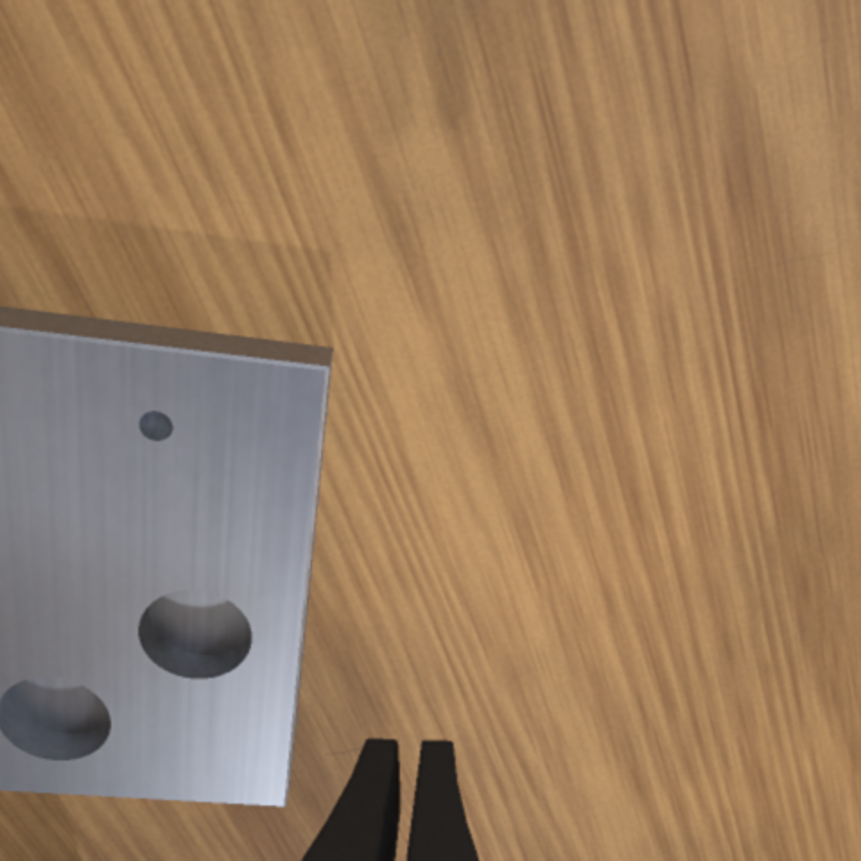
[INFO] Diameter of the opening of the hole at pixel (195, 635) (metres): 0.019
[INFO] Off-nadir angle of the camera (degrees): 25
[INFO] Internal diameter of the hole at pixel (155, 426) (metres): 0.005
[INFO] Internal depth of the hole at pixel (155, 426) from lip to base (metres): 0.004
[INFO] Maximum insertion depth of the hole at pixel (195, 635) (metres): 0.006
